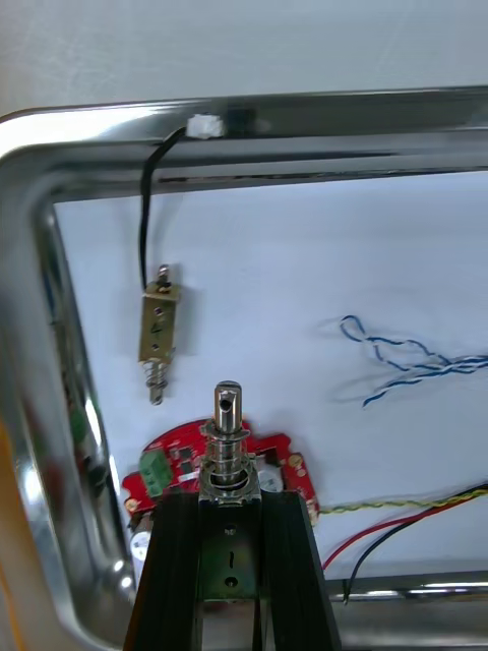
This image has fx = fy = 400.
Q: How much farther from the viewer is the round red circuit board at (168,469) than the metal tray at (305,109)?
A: ~0.070m
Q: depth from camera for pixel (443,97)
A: ~0.117m
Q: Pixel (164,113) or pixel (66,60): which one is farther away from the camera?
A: pixel (66,60)
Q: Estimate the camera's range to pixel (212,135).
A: ~0.120m
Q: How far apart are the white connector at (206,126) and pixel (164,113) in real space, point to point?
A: ~0.013m
